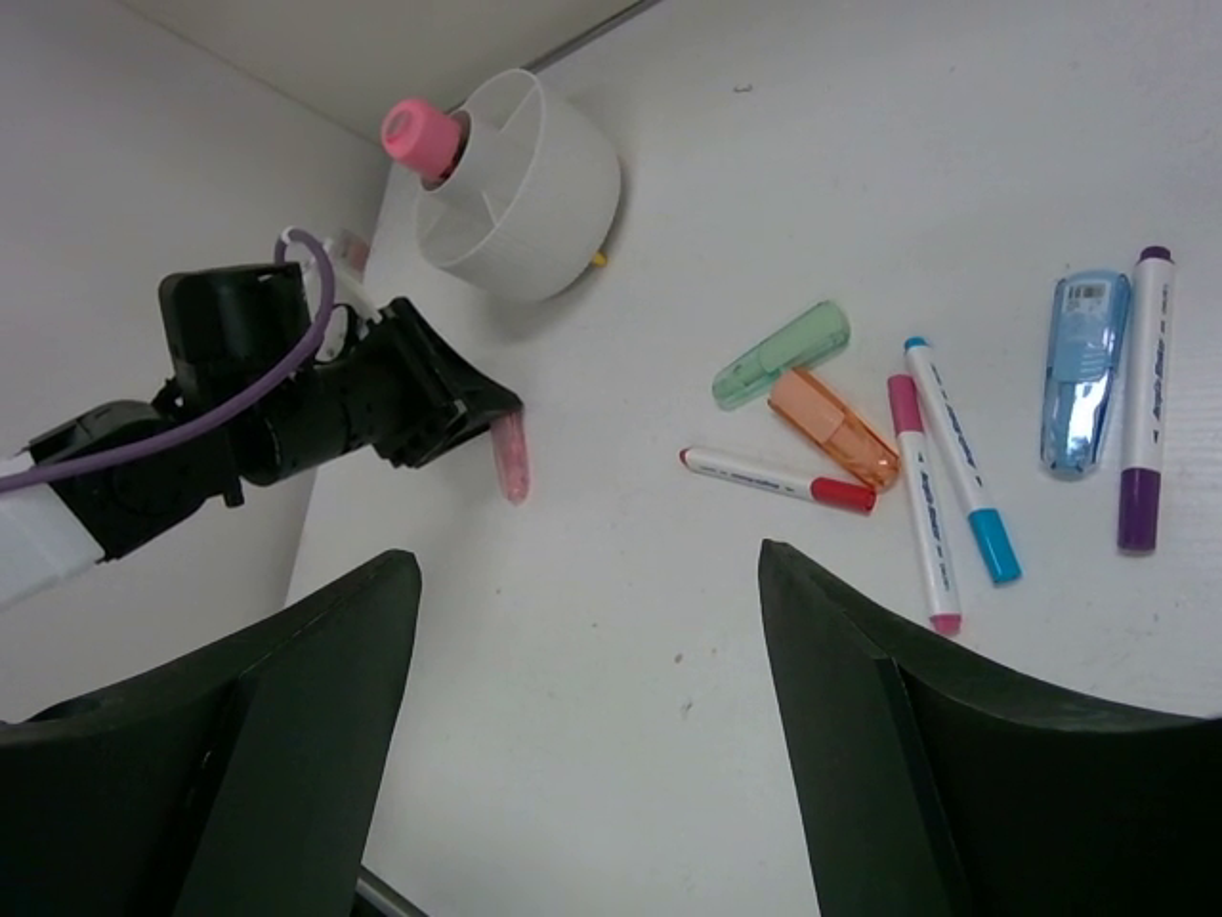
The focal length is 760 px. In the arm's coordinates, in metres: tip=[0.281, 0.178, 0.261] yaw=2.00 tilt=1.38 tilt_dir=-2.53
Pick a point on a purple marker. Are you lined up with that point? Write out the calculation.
Purple marker: at (1156, 268)
Spot straight below the gripper: (1005, 682)
Gap right in the picture ≈ 0.096 m
Gap up in the picture ≈ 0.149 m
Picture right, in the arm's axes = (cos(yaw), sin(yaw)) = (cos(2.00), sin(2.00)) = (-0.416, 0.909)
Picture up, in the arm's axes = (-sin(yaw), cos(yaw)) = (-0.909, -0.416)
Move = gap right * picture right + gap up * picture up = 0.096 * (-0.416, 0.909) + 0.149 * (-0.909, -0.416) = (-0.175, 0.025) m
New position = tip + move = (0.281, 0.178) + (-0.175, 0.025) = (0.106, 0.203) m
Length of the move = sqrt((-0.175)^2 + 0.025^2) = 0.177 m
Lined up (within 0.02 m)? 0.177 >= 0.02, so no
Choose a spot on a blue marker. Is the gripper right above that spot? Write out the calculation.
Blue marker: at (986, 524)
Spot straight below the gripper: (1005, 682)
Gap right in the picture ≈ 0.009 m (as if seen from straight overhead; perspective puts the point's pixel left of the landing spot)
Gap up in the picture ≈ 0.064 m
Picture right, in the arm's axes = (cos(yaw), sin(yaw)) = (cos(2.00), sin(2.00)) = (-0.416, 0.909)
Picture up, in the arm's axes = (-sin(yaw), cos(yaw)) = (-0.909, -0.416)
Move = gap right * picture right + gap up * picture up = 0.009 * (-0.416, 0.909) + 0.064 * (-0.909, -0.416) = (-0.062, -0.018) m
New position = tip + move = (0.281, 0.178) + (-0.062, -0.018) = (0.219, 0.160) m
Length of the move = sqrt((-0.062)^2 + (-0.018)^2) = 0.065 m
Lined up (within 0.02 m)? 0.065 >= 0.02, so no
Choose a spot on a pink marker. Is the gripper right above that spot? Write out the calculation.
Pink marker: at (902, 390)
Spot straight below the gripper: (1005, 682)
Gap right in the picture ≈ -0.013 m
Gap up in the picture ≈ 0.137 m
Picture right, in the arm's axes = (cos(yaw), sin(yaw)) = (cos(2.00), sin(2.00)) = (-0.416, 0.909)
Picture up, in the arm's axes = (-sin(yaw), cos(yaw)) = (-0.909, -0.416)
Move = gap right * picture right + gap up * picture up = -0.013 * (-0.416, 0.909) + 0.137 * (-0.909, -0.416) = (-0.119, -0.069) m
New position = tip + move = (0.281, 0.178) + (-0.119, -0.069) = (0.162, 0.109) m
Length of the move = sqrt((-0.119)^2 + (-0.069)^2) = 0.138 m
Lined up (within 0.02 m)? 0.138 >= 0.02, so no
